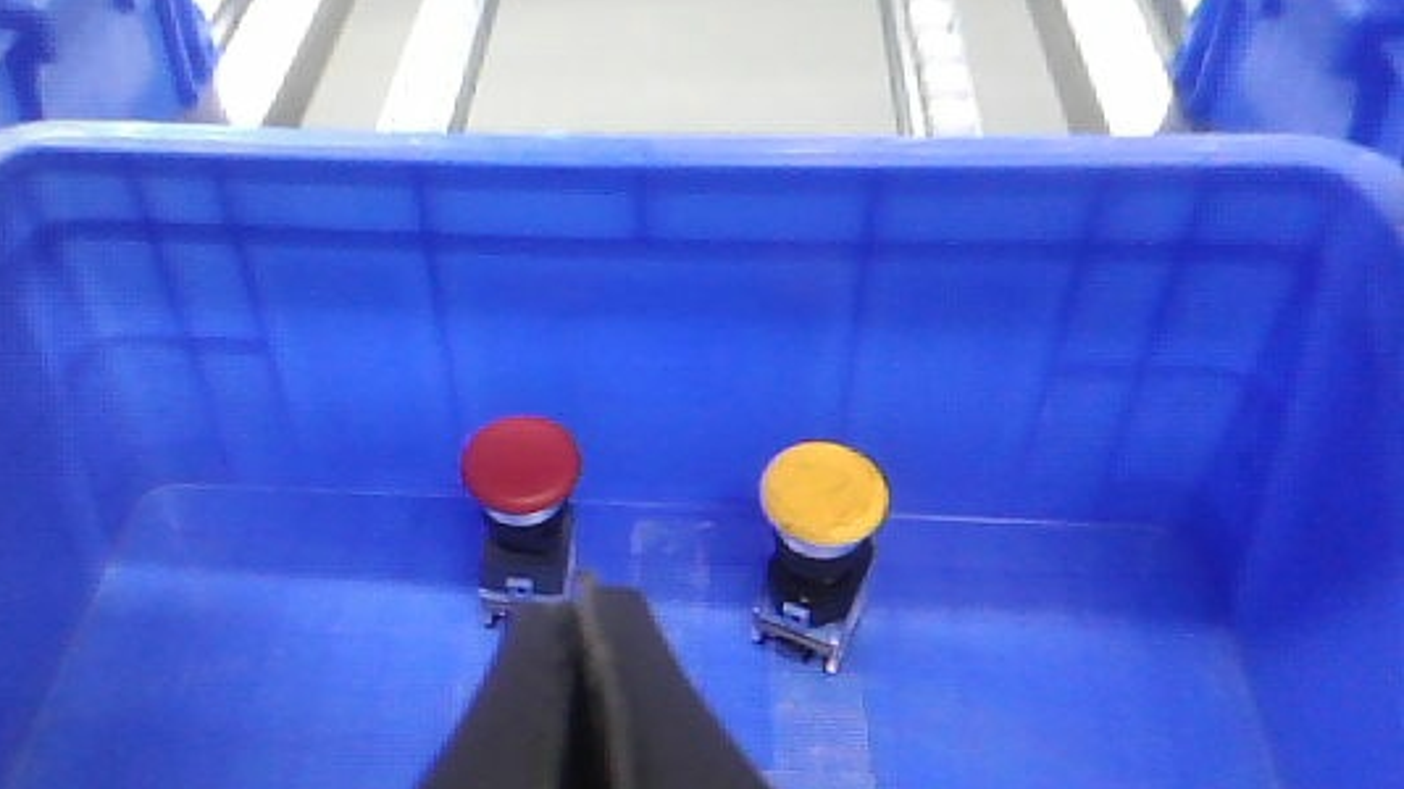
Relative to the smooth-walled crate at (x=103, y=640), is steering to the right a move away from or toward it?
away from
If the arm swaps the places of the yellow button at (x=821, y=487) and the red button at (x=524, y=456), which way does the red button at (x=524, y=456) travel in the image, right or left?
right
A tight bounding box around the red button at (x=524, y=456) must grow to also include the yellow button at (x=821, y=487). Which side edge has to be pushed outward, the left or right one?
right
